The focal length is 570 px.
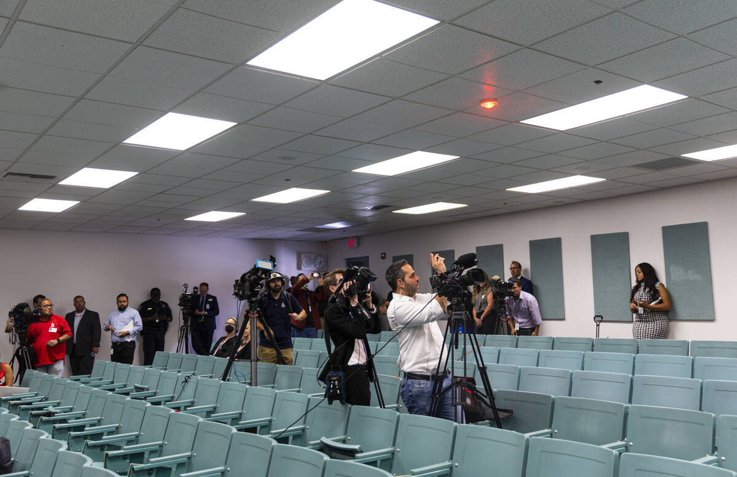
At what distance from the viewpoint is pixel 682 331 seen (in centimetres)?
834

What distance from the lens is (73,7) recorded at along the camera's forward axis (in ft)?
9.97

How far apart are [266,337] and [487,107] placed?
3614 mm

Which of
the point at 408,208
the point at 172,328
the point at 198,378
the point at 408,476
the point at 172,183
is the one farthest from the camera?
the point at 172,328

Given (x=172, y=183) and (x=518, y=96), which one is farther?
(x=172, y=183)

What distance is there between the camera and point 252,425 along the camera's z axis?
4.18 metres

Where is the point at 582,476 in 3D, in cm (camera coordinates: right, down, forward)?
(94, 105, 252)

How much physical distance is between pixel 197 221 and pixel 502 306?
626 cm

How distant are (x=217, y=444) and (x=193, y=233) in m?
9.82

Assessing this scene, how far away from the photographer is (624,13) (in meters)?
3.26

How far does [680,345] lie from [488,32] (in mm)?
4670

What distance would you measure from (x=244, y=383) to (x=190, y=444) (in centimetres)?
188

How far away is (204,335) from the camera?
1275 centimetres

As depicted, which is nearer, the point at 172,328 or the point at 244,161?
the point at 244,161

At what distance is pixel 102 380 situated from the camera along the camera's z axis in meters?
7.27

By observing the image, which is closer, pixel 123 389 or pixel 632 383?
pixel 632 383

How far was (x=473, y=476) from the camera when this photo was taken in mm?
2898

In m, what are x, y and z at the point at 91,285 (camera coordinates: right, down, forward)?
(-5.72, 0.98, 11.80)

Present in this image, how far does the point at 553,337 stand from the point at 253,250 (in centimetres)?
839

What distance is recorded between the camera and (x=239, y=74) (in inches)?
158

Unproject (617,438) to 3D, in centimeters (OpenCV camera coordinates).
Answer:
(148, 119, 340)

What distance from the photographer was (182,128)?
526 cm

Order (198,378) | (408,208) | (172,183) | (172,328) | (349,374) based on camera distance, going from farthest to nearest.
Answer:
1. (172,328)
2. (408,208)
3. (172,183)
4. (198,378)
5. (349,374)
